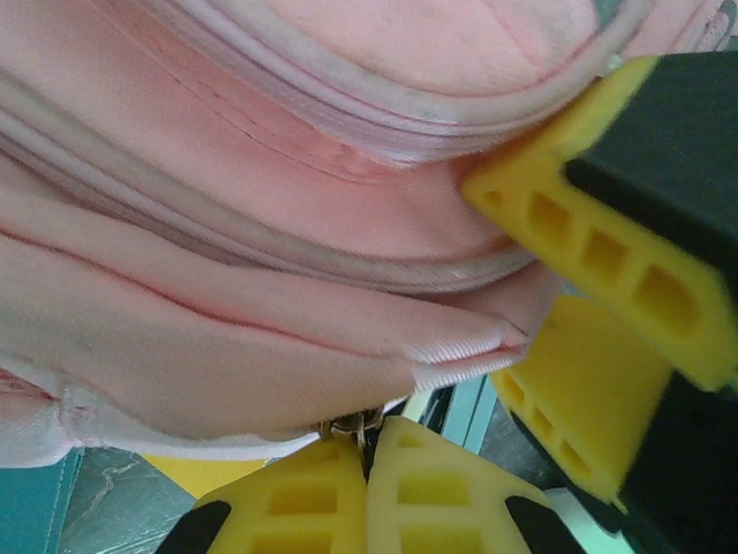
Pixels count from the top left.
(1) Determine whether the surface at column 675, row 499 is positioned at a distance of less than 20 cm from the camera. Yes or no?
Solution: Yes.
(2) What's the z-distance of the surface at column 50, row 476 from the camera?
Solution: 16.5 cm.
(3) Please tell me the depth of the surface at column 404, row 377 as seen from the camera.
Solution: 9.4 cm.
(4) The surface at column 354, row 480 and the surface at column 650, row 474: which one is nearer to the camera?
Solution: The surface at column 354, row 480.
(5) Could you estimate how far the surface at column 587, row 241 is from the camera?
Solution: 7.1 cm.
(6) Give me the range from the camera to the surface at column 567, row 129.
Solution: 7.1 cm.
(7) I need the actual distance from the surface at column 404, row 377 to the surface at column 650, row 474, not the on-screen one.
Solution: 6.1 cm.
